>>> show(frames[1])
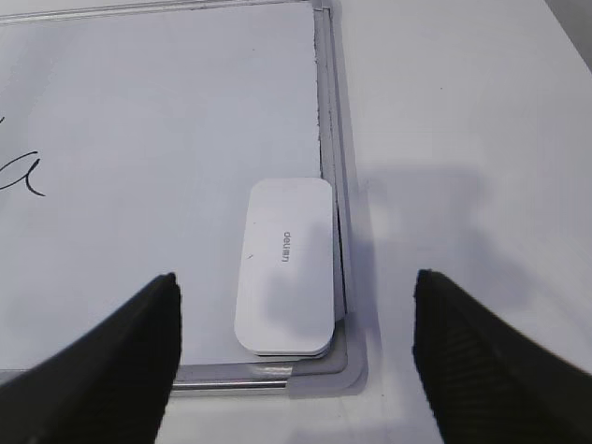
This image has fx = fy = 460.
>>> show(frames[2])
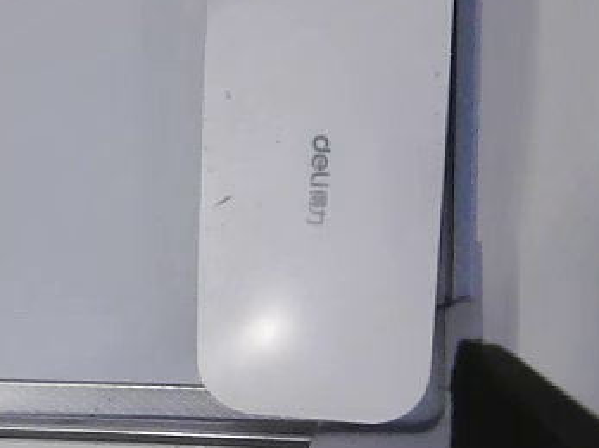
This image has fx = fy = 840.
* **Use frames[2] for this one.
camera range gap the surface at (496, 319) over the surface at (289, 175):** 37 mm.
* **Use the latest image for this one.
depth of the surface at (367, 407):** 230 mm.
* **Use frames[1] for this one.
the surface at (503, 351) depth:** 81 mm.
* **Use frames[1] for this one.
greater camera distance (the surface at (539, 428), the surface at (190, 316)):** The surface at (190, 316).
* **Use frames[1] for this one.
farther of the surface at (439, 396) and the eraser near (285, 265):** The eraser near (285, 265).
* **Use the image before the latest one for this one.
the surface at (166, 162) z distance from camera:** 398 mm.
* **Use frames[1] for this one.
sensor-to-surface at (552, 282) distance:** 314 mm.
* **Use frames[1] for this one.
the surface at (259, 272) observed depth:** 299 mm.
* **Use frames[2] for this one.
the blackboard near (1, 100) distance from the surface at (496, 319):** 165 mm.
